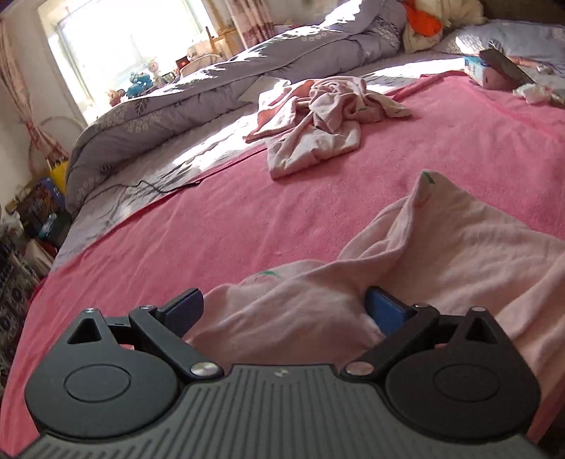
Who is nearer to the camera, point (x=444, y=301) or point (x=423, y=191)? point (x=444, y=301)
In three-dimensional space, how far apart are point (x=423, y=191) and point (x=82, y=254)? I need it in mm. 576 millimetres
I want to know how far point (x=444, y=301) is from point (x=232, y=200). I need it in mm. 281 millimetres
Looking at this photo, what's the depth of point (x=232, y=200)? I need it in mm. 345 millimetres
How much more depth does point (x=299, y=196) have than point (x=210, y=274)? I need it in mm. 49 millimetres
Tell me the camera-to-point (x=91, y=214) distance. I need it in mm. 656 millimetres
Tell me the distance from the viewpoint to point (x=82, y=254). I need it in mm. 422 millimetres
